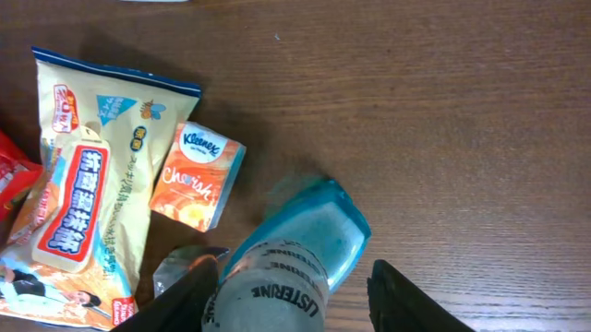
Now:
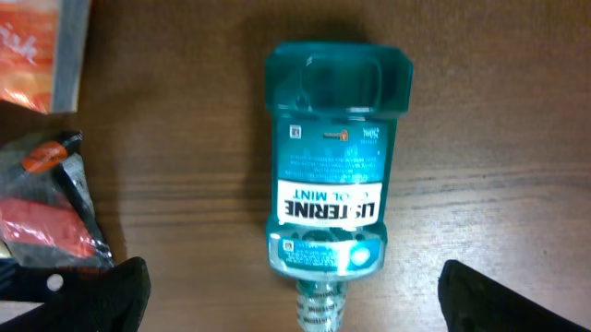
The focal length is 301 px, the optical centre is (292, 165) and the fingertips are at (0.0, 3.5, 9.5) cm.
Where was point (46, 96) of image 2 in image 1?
[207, 220]
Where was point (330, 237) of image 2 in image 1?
out of view
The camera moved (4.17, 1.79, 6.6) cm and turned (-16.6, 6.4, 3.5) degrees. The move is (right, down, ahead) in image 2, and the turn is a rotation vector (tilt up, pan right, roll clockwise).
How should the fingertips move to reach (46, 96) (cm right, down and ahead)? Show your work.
Same point in image 1: (207, 220)
Lens distortion: small
With the camera's turn undone = (207, 220) rotated by (16.6, -6.4, -3.5) degrees = (172, 139)
Parallax in x = 172 - 46 = 126 px
Pixels from centre = 172 - 292 = -120 px
Depth = (focal length * move right - pixels from centre * move ahead) / parallax = (301 * 4.17 - (-120) * 6.6) / 126 = (1255.17 - (-792)) / 126 = 2047.17 / 126 = 16.2 cm
Right of the camera ~ -13.4 cm
Down from the camera ~ -3.8 cm
From the fingertips = (right, down, depth) - fingertips = (-13.4, -3.8, 16.2) - (0.0, 3.5, 9.5) = (-13.4, -7.3, 6.7) cm
Would the fingertips close on that exact spot? no
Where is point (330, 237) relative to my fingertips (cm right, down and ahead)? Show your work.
Same point in image 1: out of view, so can't triangulate
Estimated depth ~ 16.6 cm
Right of the camera = (x - centre x) * depth / focal length = (330 - 292) * 16.6 / 301 = 2.1 cm
Down from the camera = (y - centre y) * depth / focal length = (237 - 165) * 16.6 / 301 = 4.0 cm
From the fingertips = (right, down, depth) - fingertips = (2.1, 4.0, 16.6) - (0.0, 3.5, 9.5) = (2.1, 0.5, 7.1) cm
Would the fingertips close on that exact spot? no
